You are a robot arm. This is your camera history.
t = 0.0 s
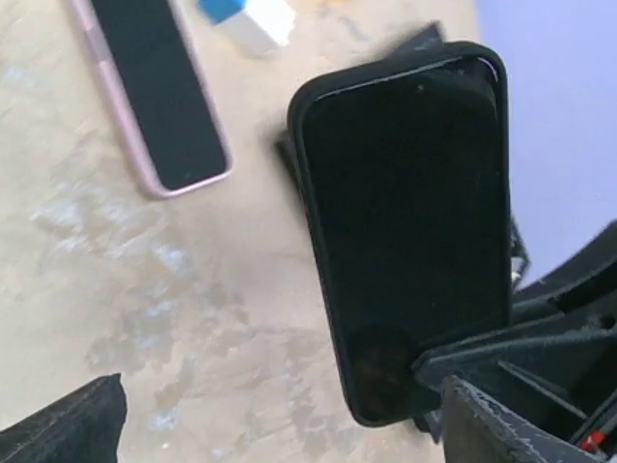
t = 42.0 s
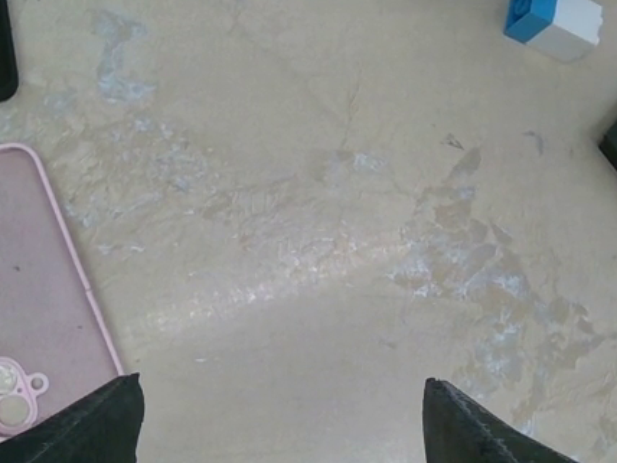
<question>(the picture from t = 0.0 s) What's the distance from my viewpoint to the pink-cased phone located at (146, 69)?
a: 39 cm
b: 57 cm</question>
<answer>a</answer>
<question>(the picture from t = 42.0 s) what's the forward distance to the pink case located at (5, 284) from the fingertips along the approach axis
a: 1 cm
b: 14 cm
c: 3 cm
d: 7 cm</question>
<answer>b</answer>
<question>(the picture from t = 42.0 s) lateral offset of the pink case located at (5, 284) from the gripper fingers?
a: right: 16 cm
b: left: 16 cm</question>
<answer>b</answer>
